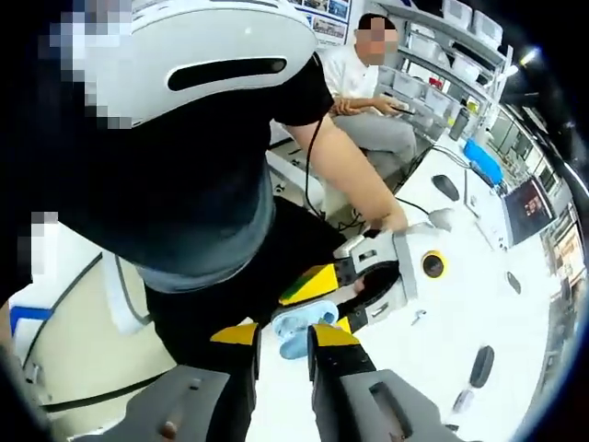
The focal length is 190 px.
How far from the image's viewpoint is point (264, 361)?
20.5 cm

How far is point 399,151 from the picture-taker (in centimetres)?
79.6

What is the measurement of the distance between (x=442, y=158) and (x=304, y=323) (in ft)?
2.578

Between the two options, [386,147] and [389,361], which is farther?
[386,147]

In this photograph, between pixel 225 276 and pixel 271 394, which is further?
pixel 225 276

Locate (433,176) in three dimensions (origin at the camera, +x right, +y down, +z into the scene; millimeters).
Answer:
(422, -166, 425)

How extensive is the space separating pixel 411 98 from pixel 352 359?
2.221 m

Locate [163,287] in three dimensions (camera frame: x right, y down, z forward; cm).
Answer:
(-24.3, 10.6, 31.5)

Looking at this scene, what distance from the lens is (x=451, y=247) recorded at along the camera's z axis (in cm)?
31.0

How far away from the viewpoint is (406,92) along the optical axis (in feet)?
4.196

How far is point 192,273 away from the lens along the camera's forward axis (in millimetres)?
288

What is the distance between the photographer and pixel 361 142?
837 millimetres

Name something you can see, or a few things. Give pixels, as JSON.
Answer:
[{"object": "white table", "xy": [515, 331]}]

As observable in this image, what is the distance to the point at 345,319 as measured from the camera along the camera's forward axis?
149mm

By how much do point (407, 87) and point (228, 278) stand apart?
2201mm

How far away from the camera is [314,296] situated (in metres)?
0.142

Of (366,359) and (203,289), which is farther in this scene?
(203,289)

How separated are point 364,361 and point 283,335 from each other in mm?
73
